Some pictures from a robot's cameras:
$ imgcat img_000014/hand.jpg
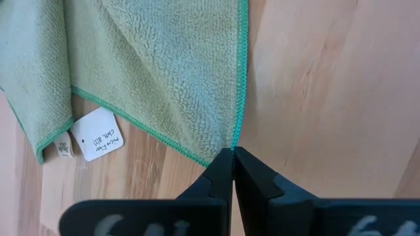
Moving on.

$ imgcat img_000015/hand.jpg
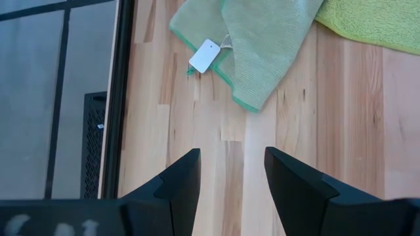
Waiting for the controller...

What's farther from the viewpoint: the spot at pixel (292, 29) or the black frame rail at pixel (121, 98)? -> black frame rail at pixel (121, 98)
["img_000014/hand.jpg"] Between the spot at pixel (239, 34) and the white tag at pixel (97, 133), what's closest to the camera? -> spot at pixel (239, 34)
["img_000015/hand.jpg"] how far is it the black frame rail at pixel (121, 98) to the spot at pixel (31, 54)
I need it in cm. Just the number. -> 204.4
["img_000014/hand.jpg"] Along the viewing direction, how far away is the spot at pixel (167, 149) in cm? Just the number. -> 15.3
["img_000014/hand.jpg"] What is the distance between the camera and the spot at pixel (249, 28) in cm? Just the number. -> 12.2
